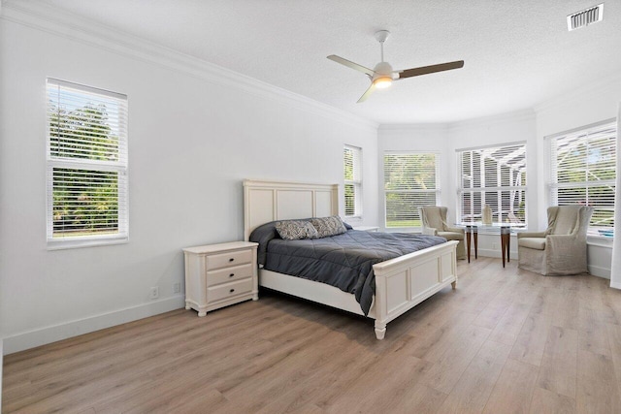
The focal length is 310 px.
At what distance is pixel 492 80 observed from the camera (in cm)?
413

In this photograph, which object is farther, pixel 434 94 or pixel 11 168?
pixel 434 94

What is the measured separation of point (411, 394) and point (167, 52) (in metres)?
3.68

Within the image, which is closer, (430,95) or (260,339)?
(260,339)

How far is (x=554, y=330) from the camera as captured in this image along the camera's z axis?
265 centimetres

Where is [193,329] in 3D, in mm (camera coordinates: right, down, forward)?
(-1053, 1101, 2803)

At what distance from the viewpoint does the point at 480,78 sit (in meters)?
4.02

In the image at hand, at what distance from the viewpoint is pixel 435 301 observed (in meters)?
3.45

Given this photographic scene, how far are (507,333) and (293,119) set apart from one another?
3694 millimetres

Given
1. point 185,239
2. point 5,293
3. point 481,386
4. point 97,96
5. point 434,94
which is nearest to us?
point 481,386

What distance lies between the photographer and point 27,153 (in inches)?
97.3

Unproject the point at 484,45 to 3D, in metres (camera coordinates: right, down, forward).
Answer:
(1.76, -1.64, 3.15)

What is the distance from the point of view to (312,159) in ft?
16.5

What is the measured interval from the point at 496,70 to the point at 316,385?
13.1 ft

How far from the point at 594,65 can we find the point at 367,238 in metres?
3.40

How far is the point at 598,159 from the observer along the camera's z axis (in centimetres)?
458

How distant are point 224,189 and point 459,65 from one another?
2.79 metres

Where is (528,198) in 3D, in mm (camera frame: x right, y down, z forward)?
(3924, -157, 5605)

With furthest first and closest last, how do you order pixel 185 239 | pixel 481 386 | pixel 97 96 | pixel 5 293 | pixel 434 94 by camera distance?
pixel 434 94
pixel 185 239
pixel 97 96
pixel 5 293
pixel 481 386

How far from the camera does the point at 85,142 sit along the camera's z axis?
9.13 ft

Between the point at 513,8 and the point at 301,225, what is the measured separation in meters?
2.95

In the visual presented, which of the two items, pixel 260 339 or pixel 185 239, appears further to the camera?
pixel 185 239

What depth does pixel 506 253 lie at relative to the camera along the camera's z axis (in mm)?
5688
